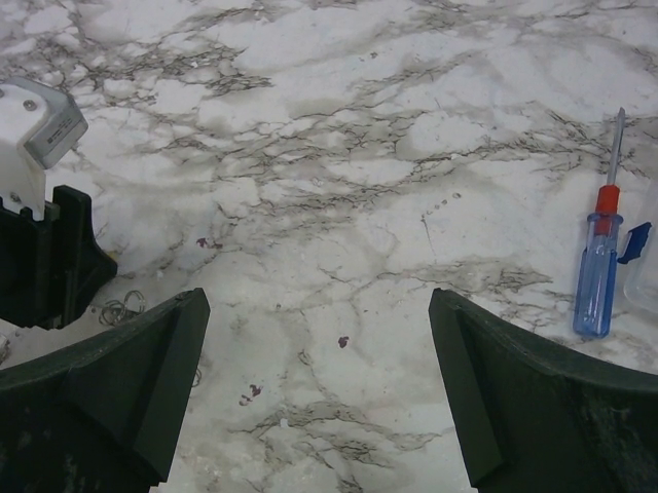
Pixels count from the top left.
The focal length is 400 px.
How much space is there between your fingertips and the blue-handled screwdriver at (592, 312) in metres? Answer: 0.242 metres
